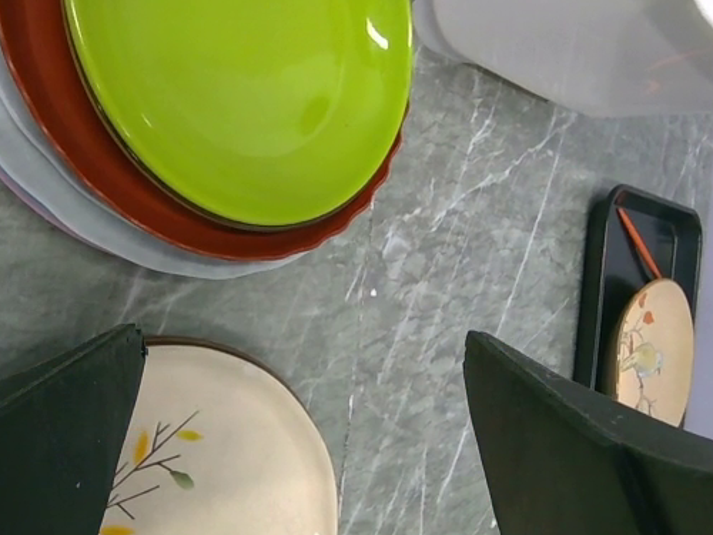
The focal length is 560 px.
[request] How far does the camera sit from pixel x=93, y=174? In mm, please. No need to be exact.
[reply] Looks like 173 millimeters.
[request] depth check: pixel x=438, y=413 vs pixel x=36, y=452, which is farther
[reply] It would be pixel x=438, y=413.
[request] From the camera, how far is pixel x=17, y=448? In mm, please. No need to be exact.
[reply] Somewhere near 86 millimeters.
